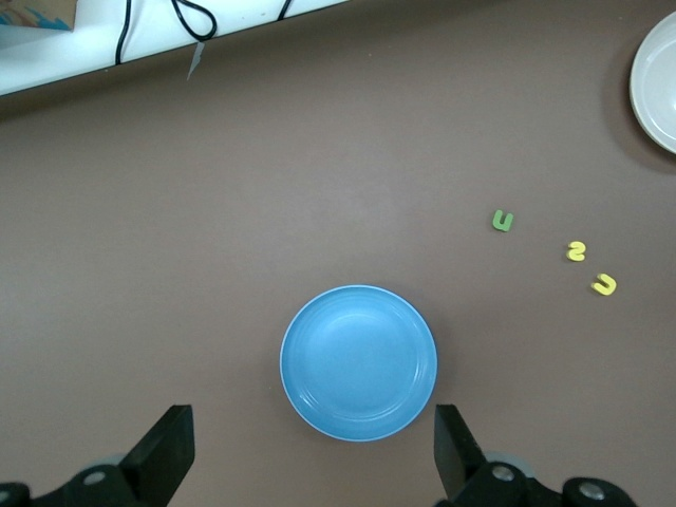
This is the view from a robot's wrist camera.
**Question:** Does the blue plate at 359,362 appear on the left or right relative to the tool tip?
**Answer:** right

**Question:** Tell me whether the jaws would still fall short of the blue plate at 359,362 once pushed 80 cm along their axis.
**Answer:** no

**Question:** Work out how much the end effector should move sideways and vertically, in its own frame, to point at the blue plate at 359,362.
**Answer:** right: 3.4 cm, then down: 10.6 cm

